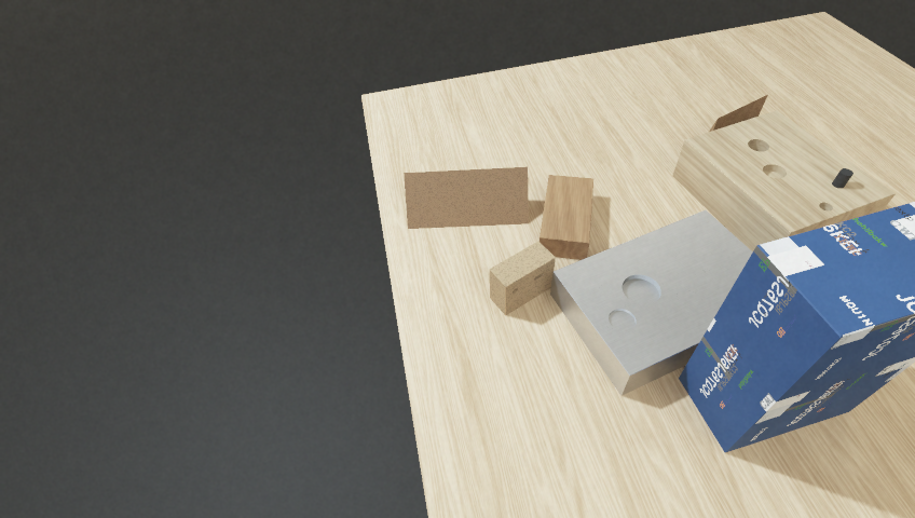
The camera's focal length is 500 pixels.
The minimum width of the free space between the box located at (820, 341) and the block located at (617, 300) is 9 millimeters.
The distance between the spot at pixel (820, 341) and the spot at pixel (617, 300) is 211 millimeters.
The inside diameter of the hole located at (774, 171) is 25 millimeters.
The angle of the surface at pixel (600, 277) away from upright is 90 deg.
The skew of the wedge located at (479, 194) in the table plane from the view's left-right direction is 1 deg.
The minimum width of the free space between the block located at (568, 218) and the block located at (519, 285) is 25 millimeters.
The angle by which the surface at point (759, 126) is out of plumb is 90 deg.
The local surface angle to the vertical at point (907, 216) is 90 deg.
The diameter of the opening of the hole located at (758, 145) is 25 millimeters.
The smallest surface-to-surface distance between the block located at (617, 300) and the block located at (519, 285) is 7 millimeters.
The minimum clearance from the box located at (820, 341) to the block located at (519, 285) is 163 millimeters.
